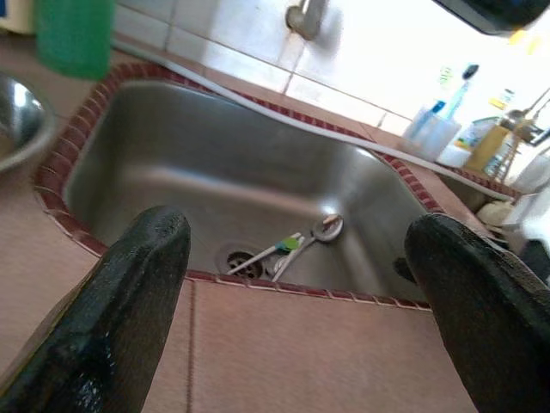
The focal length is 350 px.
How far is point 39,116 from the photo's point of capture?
21.4cm

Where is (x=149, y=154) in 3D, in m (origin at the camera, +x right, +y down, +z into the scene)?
(-0.170, -0.069, 0.457)

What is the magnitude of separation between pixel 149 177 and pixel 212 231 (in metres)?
0.112

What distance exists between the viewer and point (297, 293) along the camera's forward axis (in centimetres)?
22.4

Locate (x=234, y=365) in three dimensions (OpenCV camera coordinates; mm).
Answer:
(-22, 78, 169)

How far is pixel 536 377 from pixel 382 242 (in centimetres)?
45.7

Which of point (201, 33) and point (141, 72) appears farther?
point (201, 33)

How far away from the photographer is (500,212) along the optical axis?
675 millimetres

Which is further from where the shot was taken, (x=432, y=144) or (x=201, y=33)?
(x=432, y=144)

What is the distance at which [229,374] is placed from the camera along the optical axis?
16.4 cm

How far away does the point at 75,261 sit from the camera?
17.6 centimetres

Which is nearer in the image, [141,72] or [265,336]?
[265,336]

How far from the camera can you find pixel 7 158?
0.177 metres

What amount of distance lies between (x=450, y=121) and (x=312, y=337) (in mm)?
466

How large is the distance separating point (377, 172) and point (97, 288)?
0.512 metres

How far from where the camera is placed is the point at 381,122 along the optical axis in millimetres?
629

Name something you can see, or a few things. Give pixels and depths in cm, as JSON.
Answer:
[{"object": "spoon", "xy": [326, 227], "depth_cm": 56.8}, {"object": "chopsticks", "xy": [267, 251], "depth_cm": 48.1}]

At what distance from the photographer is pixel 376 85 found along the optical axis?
0.584 meters
